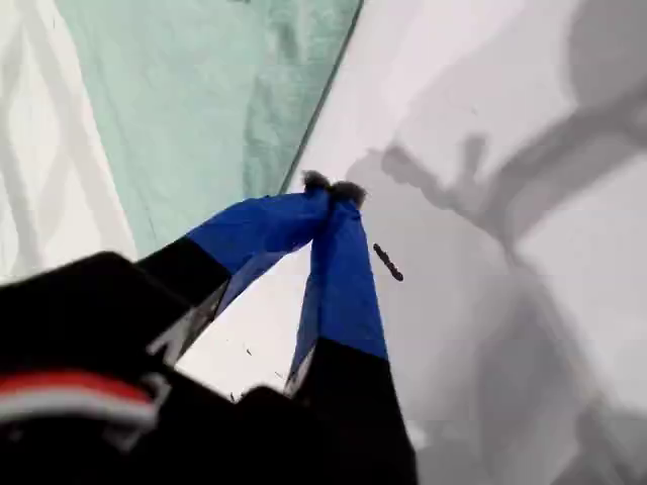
Of the spot at [99, 70] and the spot at [534, 424], the one sitting further away is the spot at [99, 70].
Relative to the camera, the spot at [572, 150] sits at a depth of 6.1in.
Of the spot at [257, 318] and the spot at [463, 53], the shallower in depth is the spot at [463, 53].
The spot at [570, 107] has a depth from the camera of 6.1in.
In camera coordinates, the spot at [530, 234] has a depth of 6.6in.
